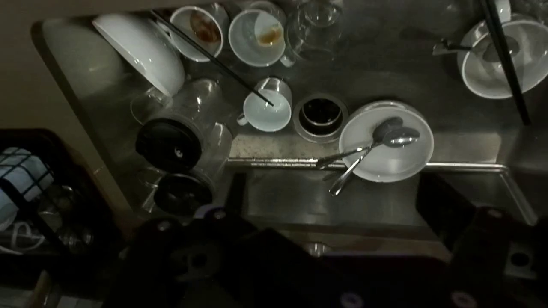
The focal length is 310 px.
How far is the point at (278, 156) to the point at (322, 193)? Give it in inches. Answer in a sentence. The distance from the point at (278, 156) to the point at (322, 193) is 5.2 in.
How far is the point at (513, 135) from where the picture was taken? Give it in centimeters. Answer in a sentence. The point at (513, 135) appears at a camera distance of 57.3 cm.
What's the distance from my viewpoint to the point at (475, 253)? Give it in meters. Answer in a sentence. Looking through the camera, the point at (475, 253) is about 0.088 m away.
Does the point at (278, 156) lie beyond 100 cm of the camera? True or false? False
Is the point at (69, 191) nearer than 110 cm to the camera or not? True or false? True
